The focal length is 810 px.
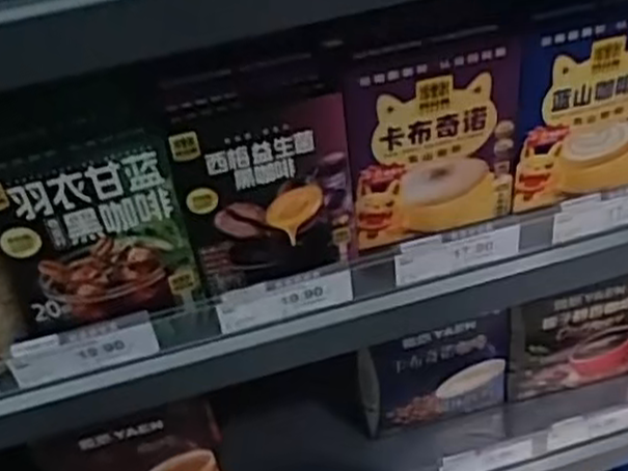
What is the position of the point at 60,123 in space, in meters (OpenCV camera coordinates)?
(-0.169, -0.075, 0.544)

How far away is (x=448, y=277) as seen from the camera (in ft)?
2.033

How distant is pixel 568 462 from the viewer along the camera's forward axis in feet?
2.757

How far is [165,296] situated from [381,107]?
0.213 m

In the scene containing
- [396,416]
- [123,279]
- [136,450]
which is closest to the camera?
[123,279]

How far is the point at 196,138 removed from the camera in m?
0.533

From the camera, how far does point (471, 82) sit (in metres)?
0.575

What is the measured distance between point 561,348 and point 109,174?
532 millimetres

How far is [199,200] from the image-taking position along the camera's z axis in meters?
0.567

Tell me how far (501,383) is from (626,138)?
331 mm

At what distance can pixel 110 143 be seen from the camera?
1.740ft

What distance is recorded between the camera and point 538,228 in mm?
624

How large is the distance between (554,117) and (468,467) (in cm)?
37.6

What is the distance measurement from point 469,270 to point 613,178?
15.9 cm

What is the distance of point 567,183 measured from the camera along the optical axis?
66.1cm

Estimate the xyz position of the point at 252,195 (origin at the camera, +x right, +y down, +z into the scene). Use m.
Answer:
(-0.043, -0.028, 0.573)

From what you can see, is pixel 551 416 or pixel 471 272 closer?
pixel 471 272

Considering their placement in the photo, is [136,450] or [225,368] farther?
[136,450]

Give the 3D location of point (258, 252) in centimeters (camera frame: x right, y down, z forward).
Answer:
(-4.2, 1.3, 61.2)

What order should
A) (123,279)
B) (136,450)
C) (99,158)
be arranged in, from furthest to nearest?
(136,450)
(123,279)
(99,158)

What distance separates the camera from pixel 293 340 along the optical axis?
60.7cm

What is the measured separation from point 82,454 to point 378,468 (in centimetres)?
31.3

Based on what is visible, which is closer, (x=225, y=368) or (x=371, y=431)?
(x=225, y=368)
